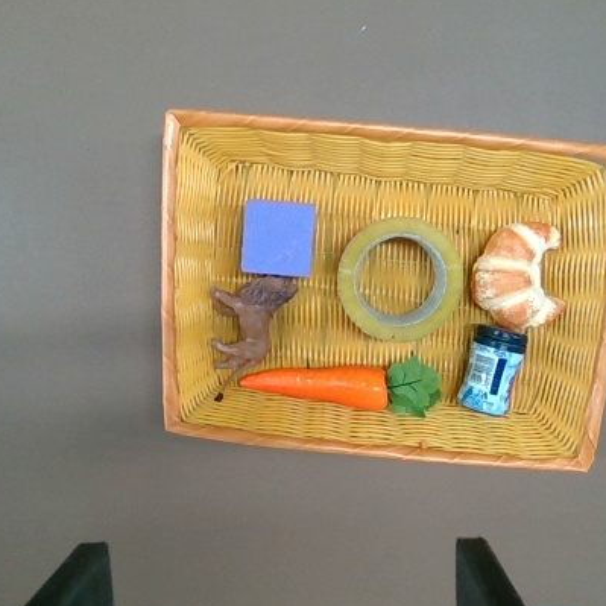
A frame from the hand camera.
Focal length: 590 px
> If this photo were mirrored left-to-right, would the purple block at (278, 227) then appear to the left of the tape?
no
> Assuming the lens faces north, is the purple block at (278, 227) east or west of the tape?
west
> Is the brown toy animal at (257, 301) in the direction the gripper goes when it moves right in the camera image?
no
